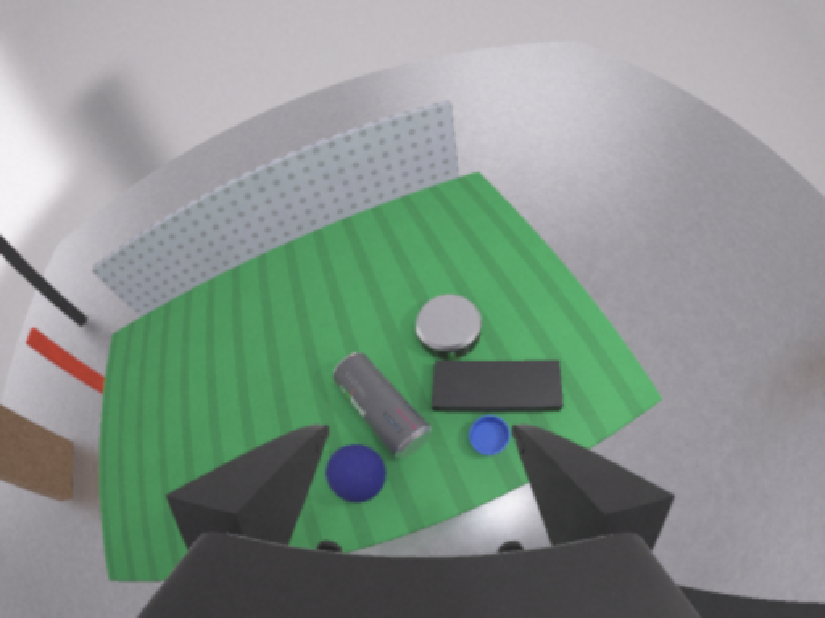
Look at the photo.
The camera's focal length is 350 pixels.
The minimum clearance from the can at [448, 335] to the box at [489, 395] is 9 millimeters.
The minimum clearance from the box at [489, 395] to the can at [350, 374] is 17 millimeters.
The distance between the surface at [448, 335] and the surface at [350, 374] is 128 millimeters.
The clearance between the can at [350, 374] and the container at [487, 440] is 42 millimeters.
